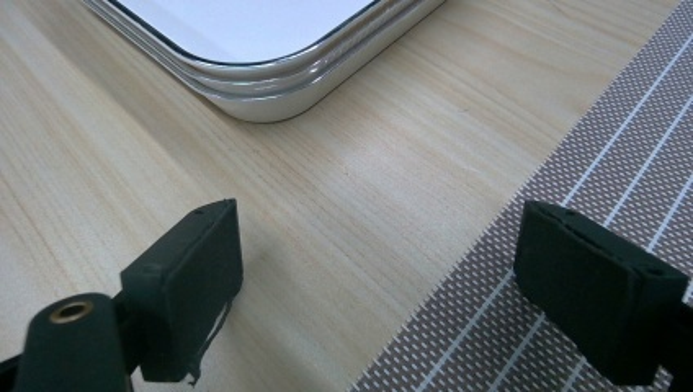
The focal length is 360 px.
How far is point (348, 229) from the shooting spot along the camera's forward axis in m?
0.109

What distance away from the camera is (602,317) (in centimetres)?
6.3

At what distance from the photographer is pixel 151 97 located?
13.6 centimetres

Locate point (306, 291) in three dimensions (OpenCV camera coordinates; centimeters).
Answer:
(-1.1, 2.7, 10.0)

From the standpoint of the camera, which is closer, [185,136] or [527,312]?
[527,312]

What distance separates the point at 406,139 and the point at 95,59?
0.433ft

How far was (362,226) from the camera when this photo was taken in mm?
109

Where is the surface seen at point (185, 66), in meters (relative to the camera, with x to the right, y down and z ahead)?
(-0.048, -0.039, 0.107)

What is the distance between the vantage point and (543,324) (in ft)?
0.310

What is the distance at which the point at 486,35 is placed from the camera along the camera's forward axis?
15.3 cm

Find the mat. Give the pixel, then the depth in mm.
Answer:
(523, 325), 94 mm

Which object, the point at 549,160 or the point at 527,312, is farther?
the point at 549,160

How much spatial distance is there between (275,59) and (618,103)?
5.01 inches

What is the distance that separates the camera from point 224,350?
0.092 metres

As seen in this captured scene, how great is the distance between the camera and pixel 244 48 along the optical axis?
0.144 meters

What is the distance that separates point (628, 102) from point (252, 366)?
15.9cm

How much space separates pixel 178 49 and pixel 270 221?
0.187 feet
